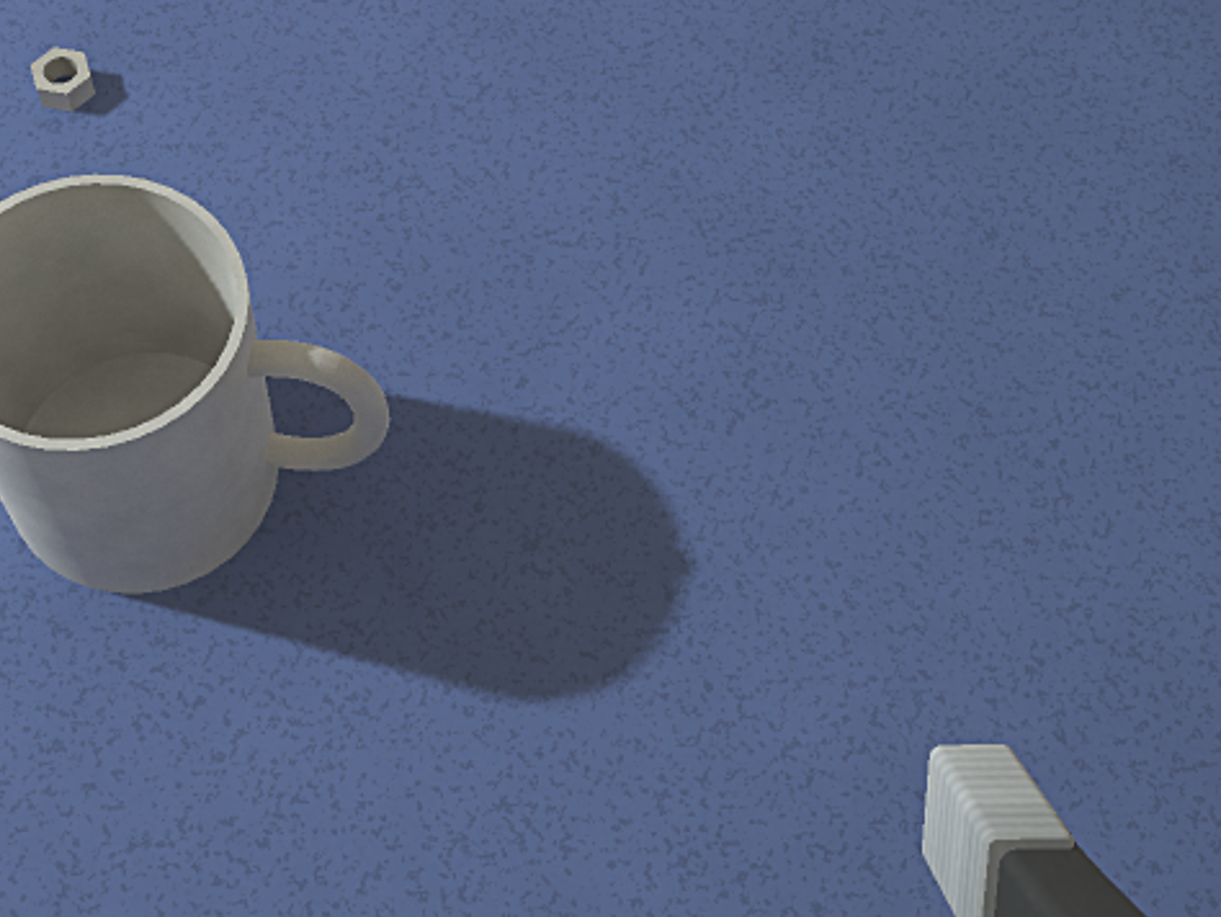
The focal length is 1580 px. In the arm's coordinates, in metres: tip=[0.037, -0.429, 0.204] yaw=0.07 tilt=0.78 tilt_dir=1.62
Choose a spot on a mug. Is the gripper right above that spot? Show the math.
Mug: pixel (117, 351)
Where the gripper would land if lowered straight down: below the image
Error right in the image ≈ -0.103 m
Error up in the image ≈ 0.218 m
Image right, in the arm's axes = (cos(yaw), sin(yaw)) = (cos(0.07), sin(0.07)) = (0.998, 0.070)
Image up, in the arm's axes = (-sin(yaw), cos(yaw)) = (-0.070, 0.998)
Move = error right * image right + error up * image up = -0.103 * (0.998, 0.070) + 0.218 * (-0.070, 0.998) = (-0.118, 0.210) m
New position = tip + move = (0.037, -0.429) + (-0.118, 0.210) = (-0.081, -0.219) m
Distance to move = sqrt((-0.118)^2 + 0.210^2) = 0.241 m
Lined up (within 0.02 m)? 0.241 >= 0.02, so no
